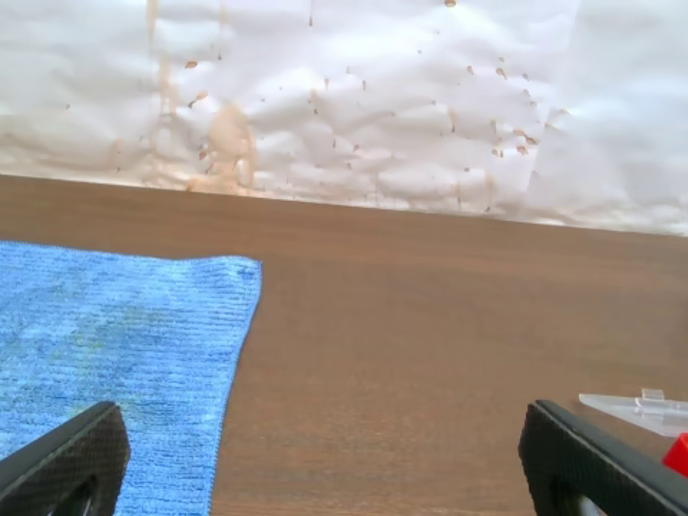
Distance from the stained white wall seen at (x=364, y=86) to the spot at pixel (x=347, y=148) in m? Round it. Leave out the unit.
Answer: 0.08
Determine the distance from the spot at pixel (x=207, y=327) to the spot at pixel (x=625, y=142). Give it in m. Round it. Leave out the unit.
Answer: 0.57
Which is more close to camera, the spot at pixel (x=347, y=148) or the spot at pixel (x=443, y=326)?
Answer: spot at pixel (x=443, y=326)
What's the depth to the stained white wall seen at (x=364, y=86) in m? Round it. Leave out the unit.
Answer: 0.57
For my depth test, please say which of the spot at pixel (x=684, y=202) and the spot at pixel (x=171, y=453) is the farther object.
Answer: spot at pixel (x=684, y=202)
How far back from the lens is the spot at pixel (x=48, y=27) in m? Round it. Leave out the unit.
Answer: 0.52
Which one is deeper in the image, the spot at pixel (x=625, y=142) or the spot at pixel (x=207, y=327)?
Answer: spot at pixel (x=625, y=142)
